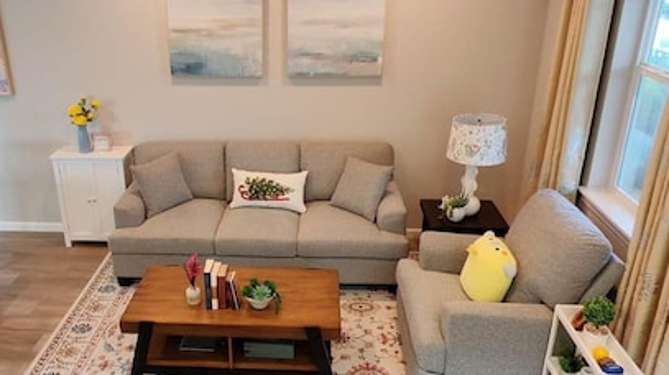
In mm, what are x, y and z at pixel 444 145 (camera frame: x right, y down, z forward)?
(838, -321, 4532)

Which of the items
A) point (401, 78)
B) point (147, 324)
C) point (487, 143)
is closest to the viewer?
point (147, 324)

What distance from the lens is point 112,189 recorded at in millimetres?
4259

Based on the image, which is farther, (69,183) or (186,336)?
(69,183)

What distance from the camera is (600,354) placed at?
241 centimetres

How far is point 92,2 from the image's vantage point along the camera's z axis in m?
4.10

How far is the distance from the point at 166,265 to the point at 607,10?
296 centimetres

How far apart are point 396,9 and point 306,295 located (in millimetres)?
2239

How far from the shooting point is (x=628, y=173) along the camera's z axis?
3.58 m

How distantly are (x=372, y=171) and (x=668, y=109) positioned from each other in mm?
1923

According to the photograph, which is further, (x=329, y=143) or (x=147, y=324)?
(x=329, y=143)

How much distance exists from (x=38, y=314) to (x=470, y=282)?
2.69 meters

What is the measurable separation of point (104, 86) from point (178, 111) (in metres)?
0.61

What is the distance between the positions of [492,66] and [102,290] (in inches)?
127

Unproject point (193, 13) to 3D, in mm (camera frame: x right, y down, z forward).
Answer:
(-1042, -1273, 4118)

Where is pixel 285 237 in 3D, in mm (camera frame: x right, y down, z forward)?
(-331, 332, 3729)

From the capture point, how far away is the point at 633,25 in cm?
341

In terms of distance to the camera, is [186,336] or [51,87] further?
[51,87]

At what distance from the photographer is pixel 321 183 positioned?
14.1 ft

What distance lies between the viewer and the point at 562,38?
367 centimetres

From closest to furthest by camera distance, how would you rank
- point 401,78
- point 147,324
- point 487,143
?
point 147,324, point 487,143, point 401,78

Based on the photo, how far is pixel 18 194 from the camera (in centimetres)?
455

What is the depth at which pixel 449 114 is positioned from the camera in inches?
175
